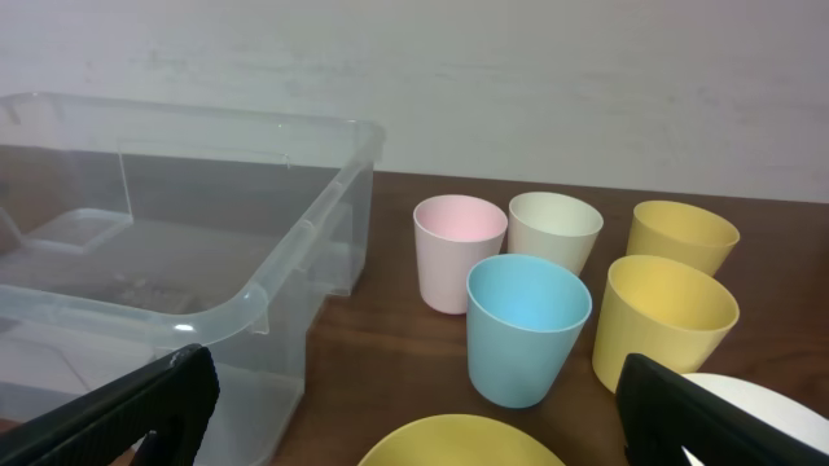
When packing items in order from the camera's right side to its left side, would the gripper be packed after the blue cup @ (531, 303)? yes
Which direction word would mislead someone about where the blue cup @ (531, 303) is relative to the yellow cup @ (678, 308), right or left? right
